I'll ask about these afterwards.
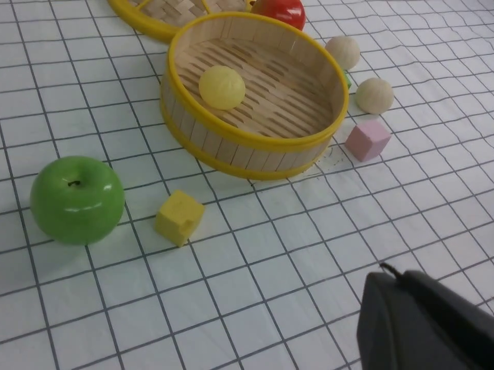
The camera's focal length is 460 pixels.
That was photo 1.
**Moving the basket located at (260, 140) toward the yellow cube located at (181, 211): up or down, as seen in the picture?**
Down.

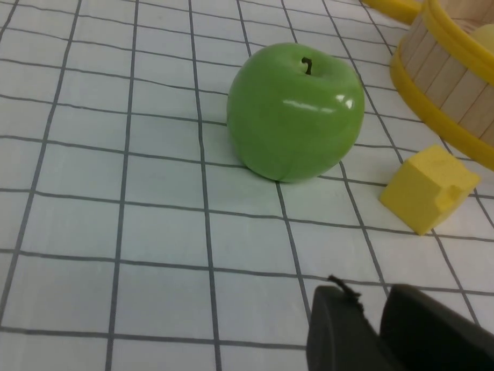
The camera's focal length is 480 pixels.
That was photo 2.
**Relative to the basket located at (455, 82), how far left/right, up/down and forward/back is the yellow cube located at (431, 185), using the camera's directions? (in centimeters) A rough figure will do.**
6 centimeters left / 8 centimeters down / 8 centimeters back.

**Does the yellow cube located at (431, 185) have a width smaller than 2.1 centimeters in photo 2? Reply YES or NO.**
NO.

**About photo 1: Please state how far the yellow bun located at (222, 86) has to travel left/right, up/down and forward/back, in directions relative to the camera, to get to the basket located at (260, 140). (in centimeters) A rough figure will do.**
4 centimeters right / 6 centimeters down / 4 centimeters back.

